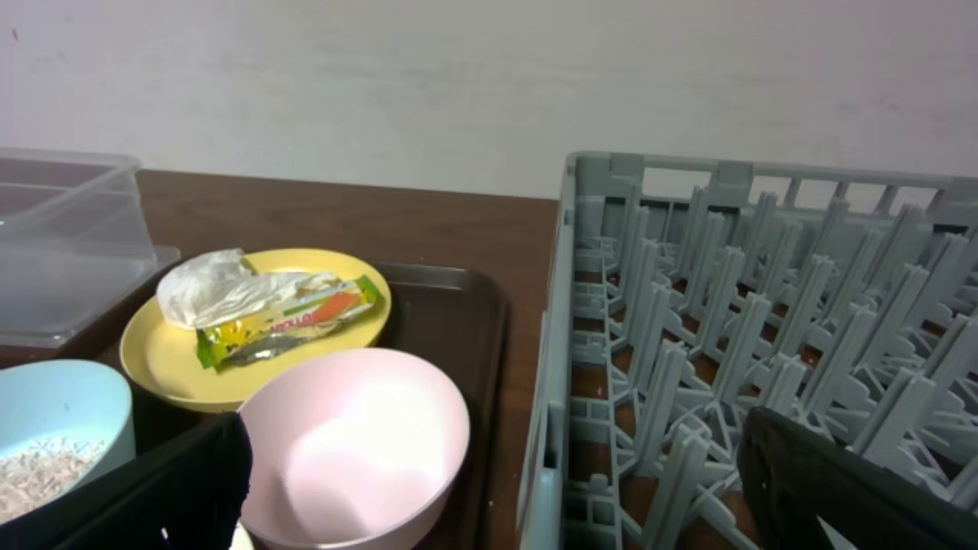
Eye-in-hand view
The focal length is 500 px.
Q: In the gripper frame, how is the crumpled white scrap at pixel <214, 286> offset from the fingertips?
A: Left: 20.3 centimetres / down: 9.1 centimetres / forward: 25.8 centimetres.
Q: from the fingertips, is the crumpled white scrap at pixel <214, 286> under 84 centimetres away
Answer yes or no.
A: Yes.
